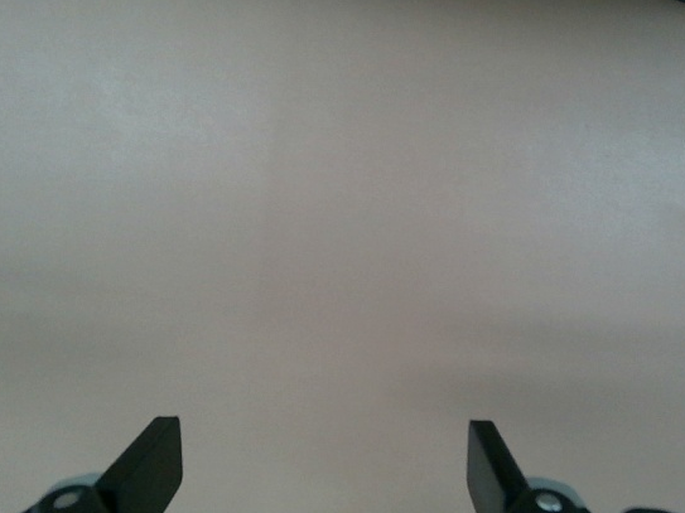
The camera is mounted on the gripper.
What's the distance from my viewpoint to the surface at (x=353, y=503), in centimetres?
60.9
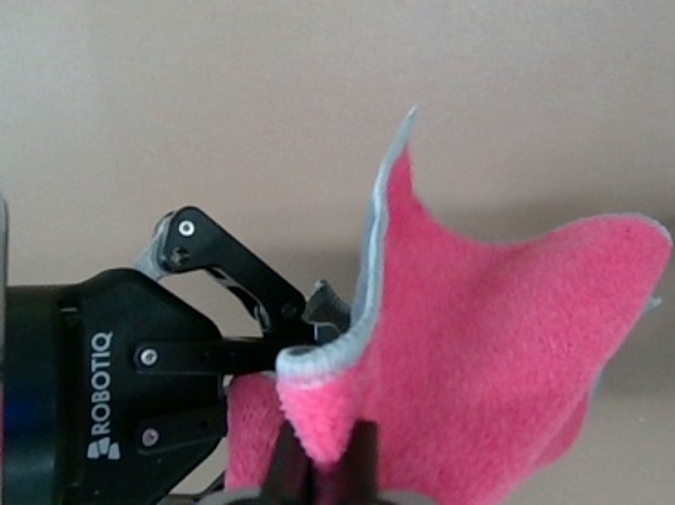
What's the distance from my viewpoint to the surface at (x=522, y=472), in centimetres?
18.0
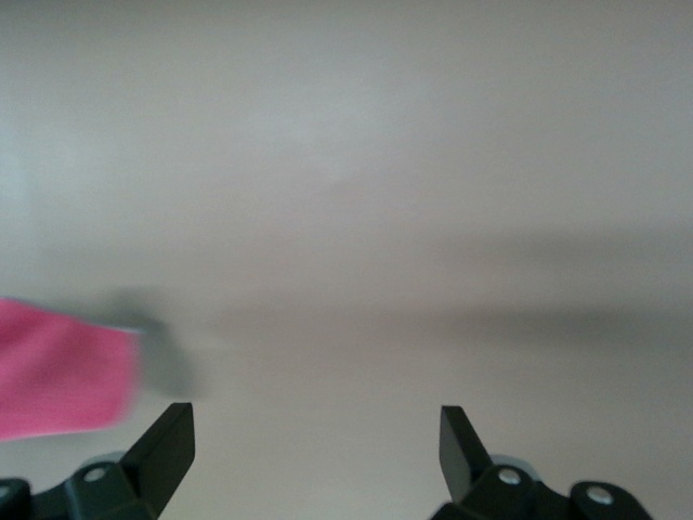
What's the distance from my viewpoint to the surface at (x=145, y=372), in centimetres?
58.6
